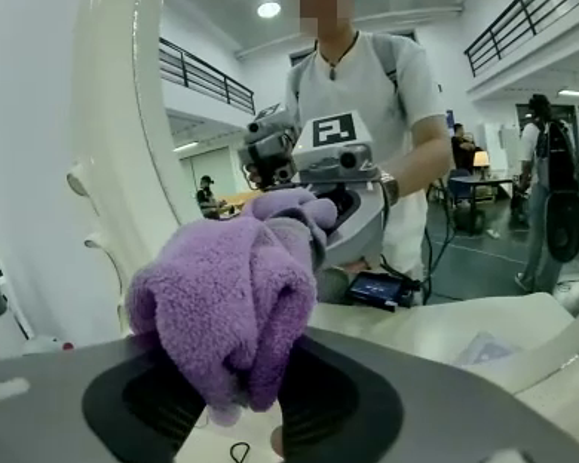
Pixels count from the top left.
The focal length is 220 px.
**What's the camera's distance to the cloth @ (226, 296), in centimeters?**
I'd estimate 7.2 centimetres.

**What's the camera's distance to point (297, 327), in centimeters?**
I'd estimate 8.2 centimetres.

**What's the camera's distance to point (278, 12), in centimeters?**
I'd estimate 347.1 centimetres.

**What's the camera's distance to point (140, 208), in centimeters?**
I'd estimate 14.0 centimetres.

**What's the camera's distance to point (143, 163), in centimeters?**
I'd estimate 14.5 centimetres.

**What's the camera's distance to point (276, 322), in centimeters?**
I'd estimate 8.1 centimetres.

